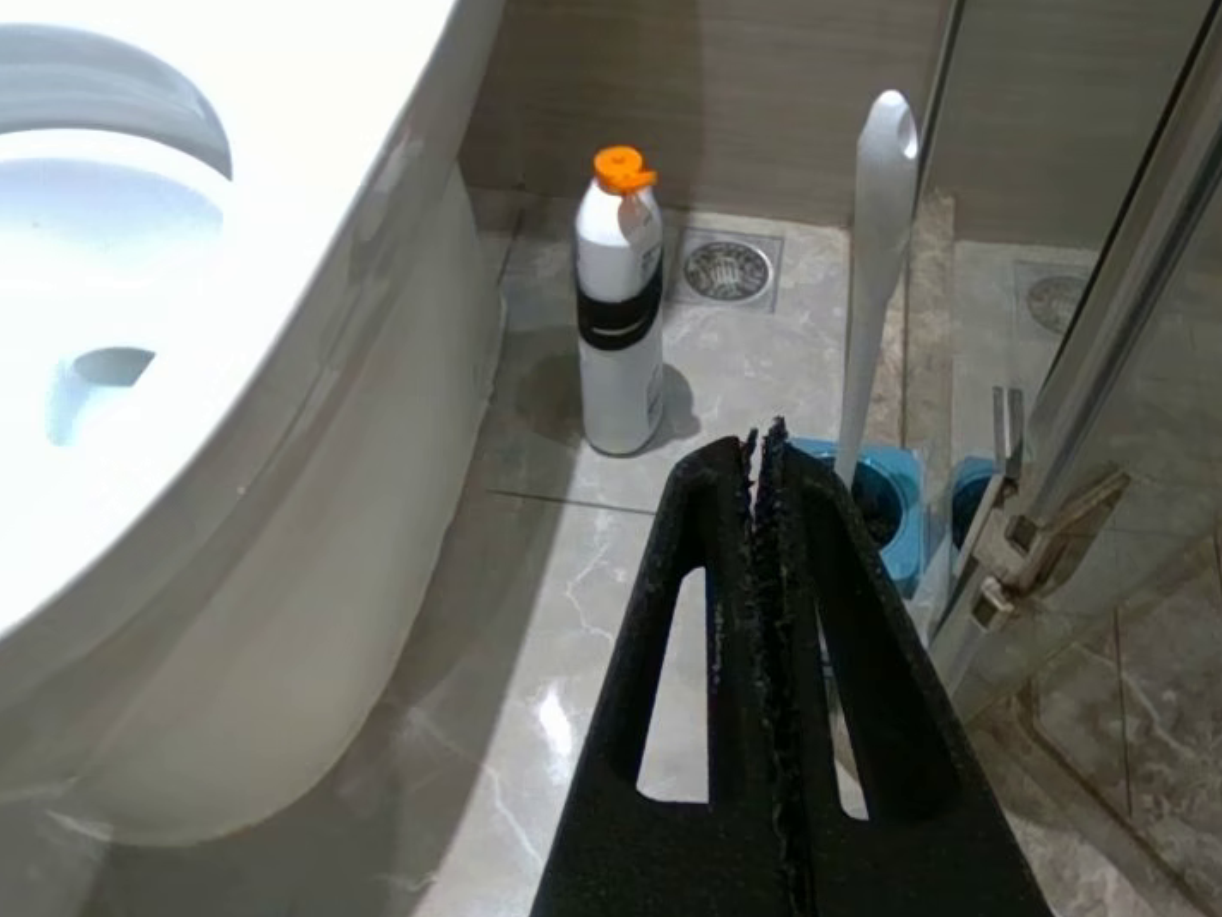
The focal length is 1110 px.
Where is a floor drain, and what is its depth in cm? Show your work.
Position in the image: (723, 268)
Endpoints: (683, 271), (771, 271)
Apparent span = 771 - 683 = 88 px
Real span: about 8.2 cm
Depth = focal length * real span / apparent span = 1110 * 8.2 / 88 = 103.4 cm
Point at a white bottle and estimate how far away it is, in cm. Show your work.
Position in the image: (615, 222)
Endpoints: (577, 300), (661, 300)
Apparent span = 661 - 577 = 84 px
Real span: about 6.1 cm
Depth = focal length * real span / apparent span = 1110 * 6.1 / 84 = 80.6 cm
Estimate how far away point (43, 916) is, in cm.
73.7
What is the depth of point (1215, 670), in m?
0.780
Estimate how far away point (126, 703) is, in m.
0.496
